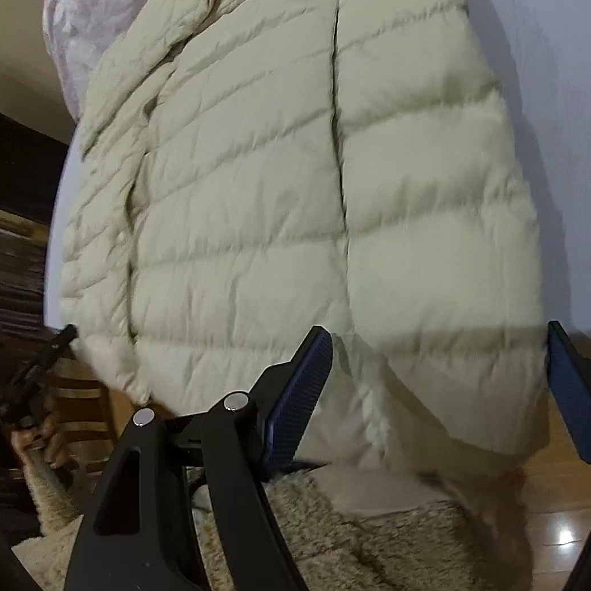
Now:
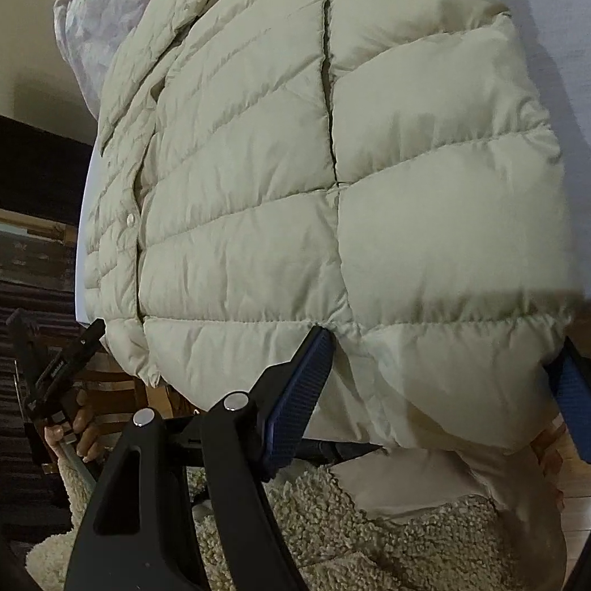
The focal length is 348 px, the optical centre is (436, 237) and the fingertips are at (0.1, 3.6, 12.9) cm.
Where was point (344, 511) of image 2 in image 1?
[322, 514]
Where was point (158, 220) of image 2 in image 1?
[154, 243]
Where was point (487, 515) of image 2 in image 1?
[457, 518]
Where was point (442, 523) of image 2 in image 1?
[415, 525]
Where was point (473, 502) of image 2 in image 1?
[443, 506]
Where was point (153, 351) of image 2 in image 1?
[146, 370]
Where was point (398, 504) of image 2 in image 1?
[372, 507]
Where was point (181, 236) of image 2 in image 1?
[182, 263]
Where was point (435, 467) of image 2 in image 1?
[406, 474]
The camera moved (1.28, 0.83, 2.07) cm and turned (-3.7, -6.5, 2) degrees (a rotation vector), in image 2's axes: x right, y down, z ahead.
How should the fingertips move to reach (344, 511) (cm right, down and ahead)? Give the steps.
Same point in image 1: (322, 514)
Lens distortion: too large to triangulate
Depth by eye ≈ 21.6 cm
Right of the camera ≈ -7.7 cm
Down from the camera ≈ 22.9 cm
From the fingertips = (right, down, depth) − fingertips = (-7.7, 22.9, 21.6) − (0.1, 3.6, 12.9) = (-7.8, 19.3, 8.7) cm
Between the fingers? no
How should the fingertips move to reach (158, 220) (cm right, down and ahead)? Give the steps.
Same point in image 1: (154, 243)
Lens distortion: large, but it has little effect on this depth
Without the rotation = (154, 243) rotated by (3.7, 6.5, -2) degrees = (214, 229)
Disparity in x = 214 − 158 = 56 px
Pixels from centre = 214 − 436 = -222 px
Depth = (focal length × move right − pixels from centre × move ahead) / disparity = (348 × 1.28 − (-222) × 2.07) / 56 = (445.44 − (-459.54)) / 56 = 904.98 / 56 = 16.2 cm
Right of the camera ≈ -16.9 cm
Down from the camera ≈ -1.0 cm
From the fingertips = (right, down, depth) − fingertips = (-16.9, -1.0, 16.2) − (0.1, 3.6, 12.9) = (-17.0, -4.6, 3.3) cm
Between the fingers? no
